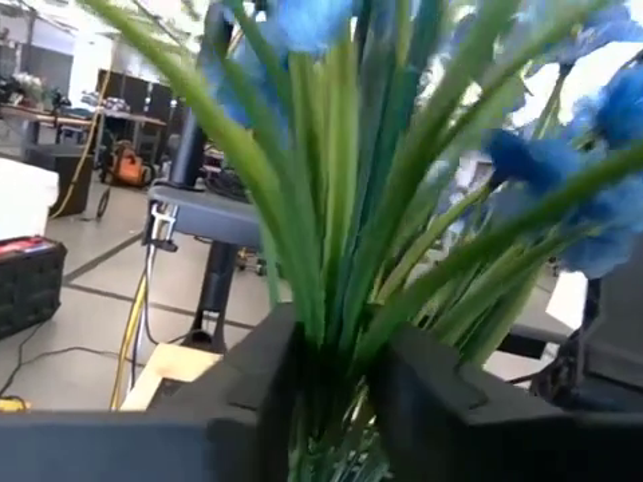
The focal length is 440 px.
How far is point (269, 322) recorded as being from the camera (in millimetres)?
90

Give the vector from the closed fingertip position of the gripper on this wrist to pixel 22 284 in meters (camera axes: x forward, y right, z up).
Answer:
(1.705, -1.326, -0.172)

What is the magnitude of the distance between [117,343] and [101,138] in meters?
3.236

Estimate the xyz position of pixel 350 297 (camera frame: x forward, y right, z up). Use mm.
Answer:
(90, 6, -12)

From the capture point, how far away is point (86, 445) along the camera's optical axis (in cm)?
3.3

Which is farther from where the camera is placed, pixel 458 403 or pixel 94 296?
pixel 94 296

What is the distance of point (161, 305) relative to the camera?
244.5 cm

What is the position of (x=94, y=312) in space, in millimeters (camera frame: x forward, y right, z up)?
(2227, -1215, -383)

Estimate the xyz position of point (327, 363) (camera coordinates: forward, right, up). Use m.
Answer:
(0.092, 0.001, -0.026)

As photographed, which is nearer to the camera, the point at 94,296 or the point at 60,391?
the point at 60,391

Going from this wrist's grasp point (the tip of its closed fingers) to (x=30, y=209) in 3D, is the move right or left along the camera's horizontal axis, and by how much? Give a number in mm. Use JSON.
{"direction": "left", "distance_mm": 1576}

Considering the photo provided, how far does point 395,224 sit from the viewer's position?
8.8 centimetres

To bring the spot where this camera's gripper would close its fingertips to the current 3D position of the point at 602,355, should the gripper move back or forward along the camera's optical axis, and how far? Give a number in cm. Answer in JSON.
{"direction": "forward", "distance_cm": 26.0}

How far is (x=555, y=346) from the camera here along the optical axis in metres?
0.782

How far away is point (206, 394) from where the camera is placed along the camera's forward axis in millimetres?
60

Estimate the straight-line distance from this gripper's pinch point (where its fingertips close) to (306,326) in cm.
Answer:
1.9

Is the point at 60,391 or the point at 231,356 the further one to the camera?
the point at 60,391

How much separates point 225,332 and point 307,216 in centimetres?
236.8

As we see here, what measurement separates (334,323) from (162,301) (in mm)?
2615

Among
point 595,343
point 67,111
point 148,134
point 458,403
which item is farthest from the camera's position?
point 148,134

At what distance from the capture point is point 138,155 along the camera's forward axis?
4776 millimetres

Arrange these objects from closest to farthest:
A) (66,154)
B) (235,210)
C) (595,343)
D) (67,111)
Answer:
(595,343)
(235,210)
(66,154)
(67,111)

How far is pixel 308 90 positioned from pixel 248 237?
634 mm

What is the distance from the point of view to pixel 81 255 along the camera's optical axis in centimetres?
293.6

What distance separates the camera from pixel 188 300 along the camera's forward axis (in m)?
2.627

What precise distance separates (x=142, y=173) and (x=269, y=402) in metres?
5.253

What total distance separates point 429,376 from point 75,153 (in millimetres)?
4441
